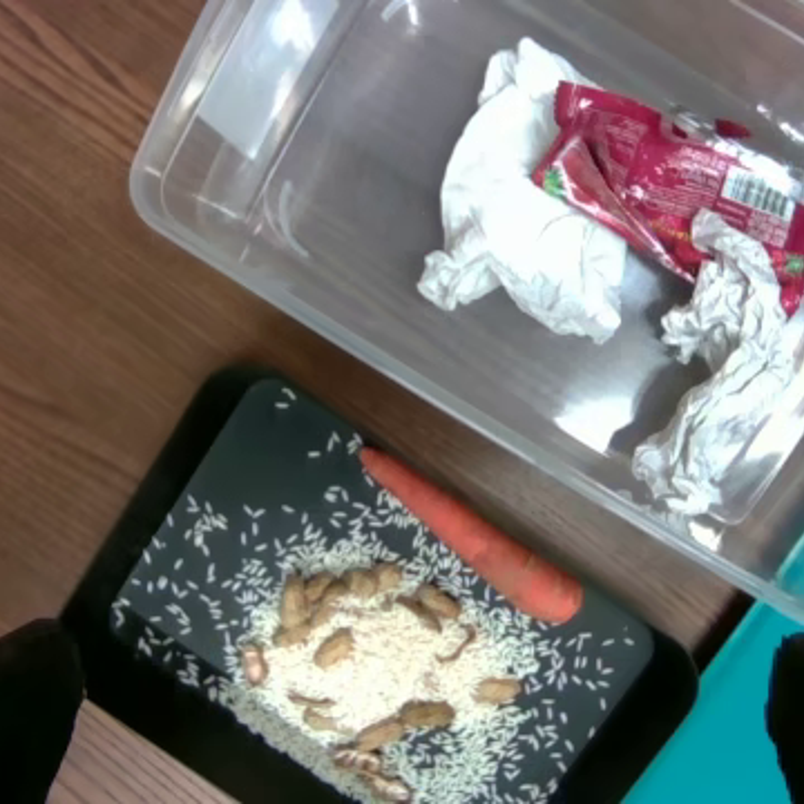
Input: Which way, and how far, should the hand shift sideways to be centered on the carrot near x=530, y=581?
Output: 1.9 inches right.
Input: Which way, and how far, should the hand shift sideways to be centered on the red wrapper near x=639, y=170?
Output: 3.6 inches right.
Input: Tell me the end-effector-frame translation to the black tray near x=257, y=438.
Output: 3.4 inches left, 4.2 inches down, 10.1 inches forward.
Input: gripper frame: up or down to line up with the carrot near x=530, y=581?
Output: Down.
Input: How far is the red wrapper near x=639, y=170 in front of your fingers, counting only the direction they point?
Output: 9.9 inches.
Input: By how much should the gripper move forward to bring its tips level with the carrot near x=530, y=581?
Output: 7.9 inches.
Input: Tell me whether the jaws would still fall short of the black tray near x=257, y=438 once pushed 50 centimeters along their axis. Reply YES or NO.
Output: NO.
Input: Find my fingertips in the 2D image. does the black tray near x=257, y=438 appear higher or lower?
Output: Higher.
